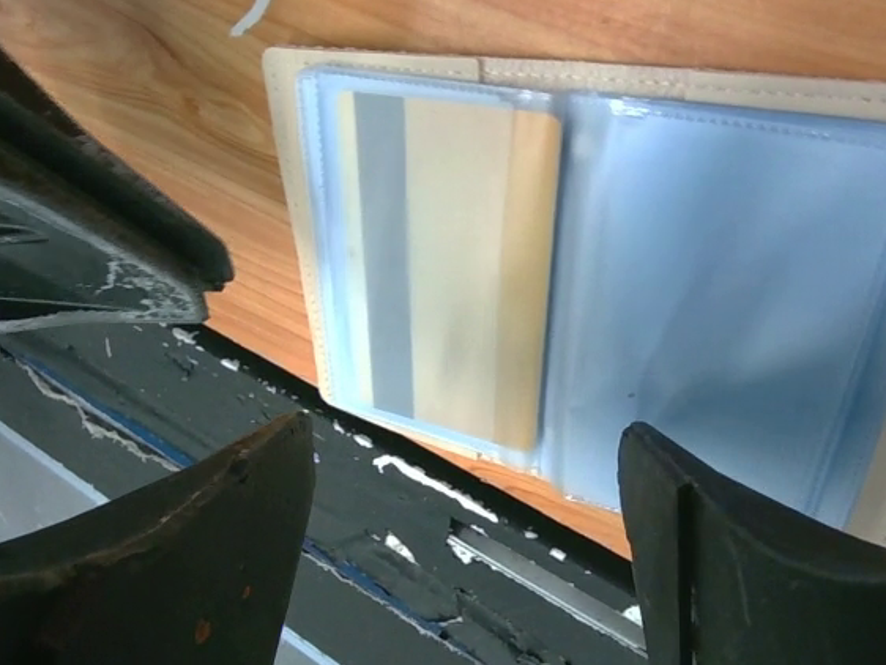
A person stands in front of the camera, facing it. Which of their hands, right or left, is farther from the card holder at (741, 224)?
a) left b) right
b
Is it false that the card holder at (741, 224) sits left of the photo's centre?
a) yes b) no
a
